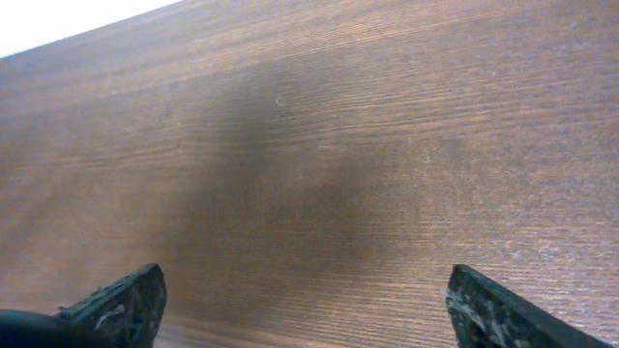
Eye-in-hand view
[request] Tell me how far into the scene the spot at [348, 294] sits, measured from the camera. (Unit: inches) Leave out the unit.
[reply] 7.8
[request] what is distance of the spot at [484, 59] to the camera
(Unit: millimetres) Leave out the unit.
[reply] 233
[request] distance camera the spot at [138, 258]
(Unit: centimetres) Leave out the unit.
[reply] 26.8
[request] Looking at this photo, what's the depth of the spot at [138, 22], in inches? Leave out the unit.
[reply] 17.3
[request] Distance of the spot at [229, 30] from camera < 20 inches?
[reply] Yes
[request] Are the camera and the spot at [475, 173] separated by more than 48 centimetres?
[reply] No
